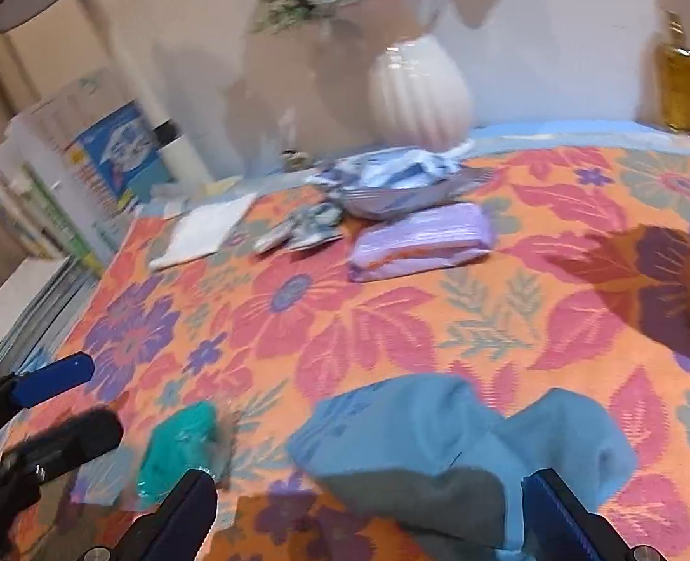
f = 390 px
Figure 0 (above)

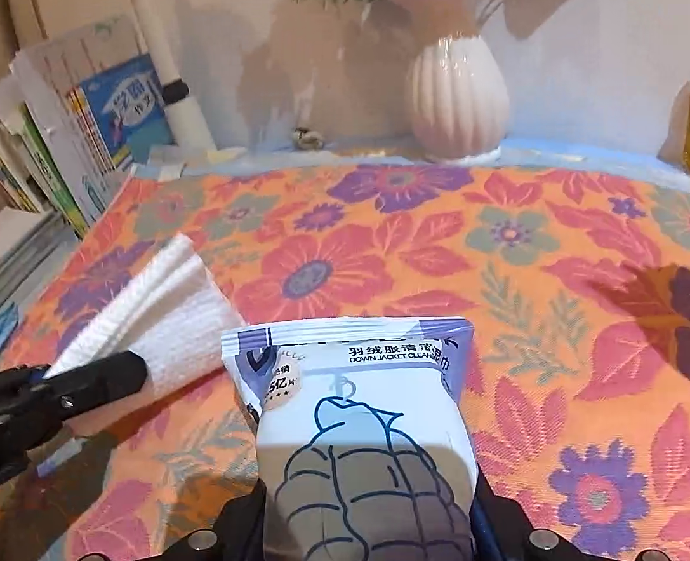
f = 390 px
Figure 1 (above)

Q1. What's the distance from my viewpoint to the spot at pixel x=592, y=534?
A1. 3.4 inches.

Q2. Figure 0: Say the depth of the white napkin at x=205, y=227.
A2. 16.1 inches.

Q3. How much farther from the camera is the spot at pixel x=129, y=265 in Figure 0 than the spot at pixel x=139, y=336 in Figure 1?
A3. 11.6 inches.

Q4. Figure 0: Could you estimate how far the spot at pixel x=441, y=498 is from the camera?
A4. 4.2 inches.

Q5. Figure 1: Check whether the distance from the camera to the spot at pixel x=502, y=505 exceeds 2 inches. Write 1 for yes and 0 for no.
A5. 1

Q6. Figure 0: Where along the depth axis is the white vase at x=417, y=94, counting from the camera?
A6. 11.7 inches.

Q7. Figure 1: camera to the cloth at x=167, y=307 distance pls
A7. 6.0 inches.

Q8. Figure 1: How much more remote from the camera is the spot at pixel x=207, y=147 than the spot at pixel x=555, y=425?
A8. 14.5 inches.

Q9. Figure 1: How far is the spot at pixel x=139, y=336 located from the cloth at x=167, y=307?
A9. 0.7 inches.

